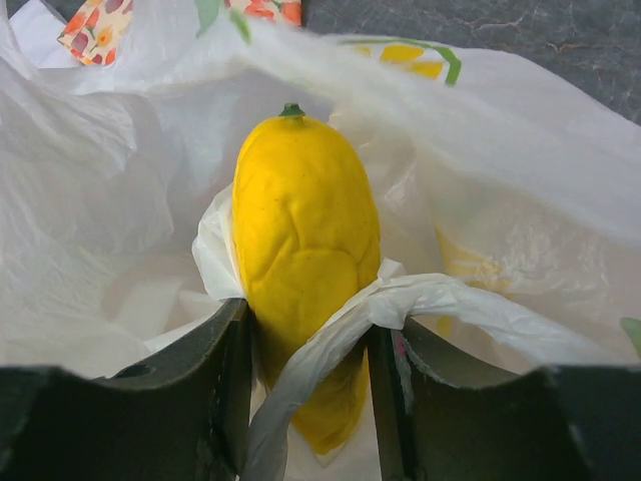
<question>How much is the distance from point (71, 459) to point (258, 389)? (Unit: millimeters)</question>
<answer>Around 96 mm</answer>
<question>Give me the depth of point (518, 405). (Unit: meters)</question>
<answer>Around 0.043 m</answer>
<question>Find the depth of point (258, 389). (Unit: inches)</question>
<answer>Around 5.2 in</answer>
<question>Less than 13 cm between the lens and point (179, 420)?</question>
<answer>Yes</answer>
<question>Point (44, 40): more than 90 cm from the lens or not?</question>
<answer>No</answer>
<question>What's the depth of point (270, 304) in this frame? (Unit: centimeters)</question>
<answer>Around 11.1 cm</answer>
